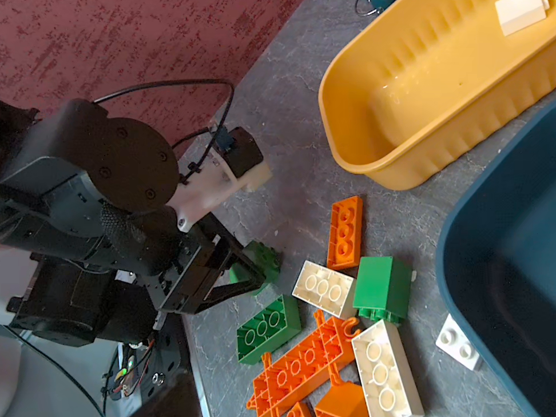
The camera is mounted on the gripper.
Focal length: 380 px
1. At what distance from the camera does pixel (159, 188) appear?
27.7 cm
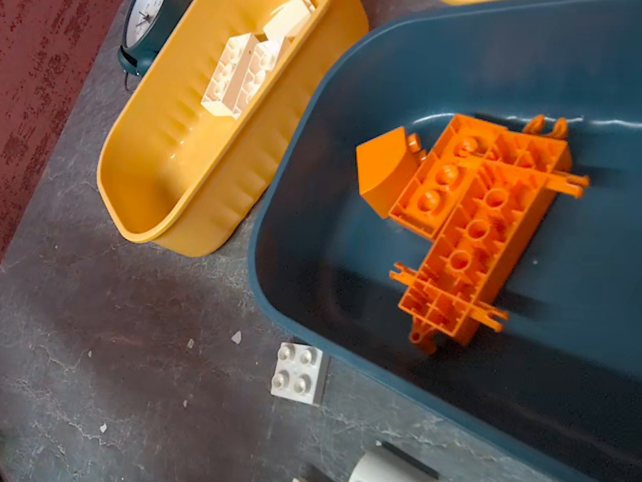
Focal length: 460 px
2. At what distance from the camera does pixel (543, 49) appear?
23.7 cm
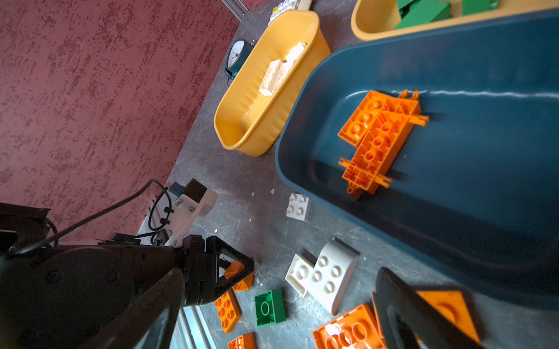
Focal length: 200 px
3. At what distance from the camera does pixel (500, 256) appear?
14.1 cm
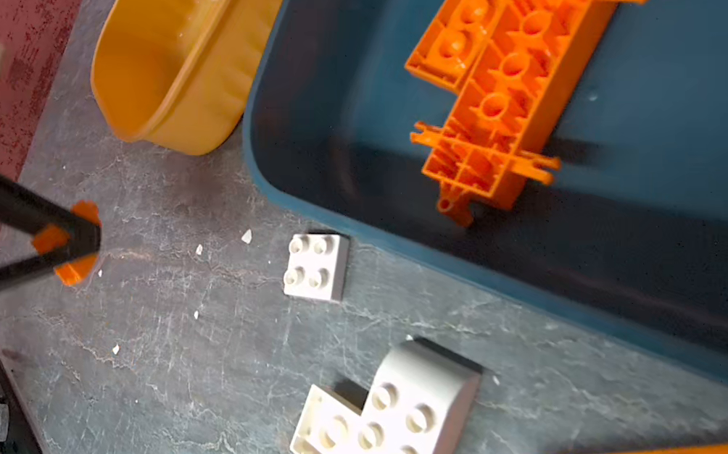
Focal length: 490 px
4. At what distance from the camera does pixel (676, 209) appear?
19.3 cm
